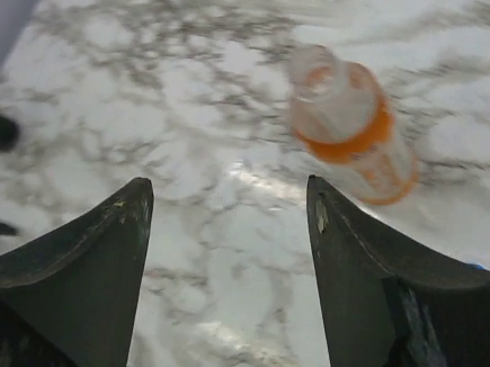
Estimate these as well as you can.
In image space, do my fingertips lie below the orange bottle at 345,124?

Yes.

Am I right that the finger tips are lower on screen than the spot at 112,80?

Yes.

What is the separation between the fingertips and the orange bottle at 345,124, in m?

The Euclidean distance from the gripper fingertips to the orange bottle at 345,124 is 0.113 m.

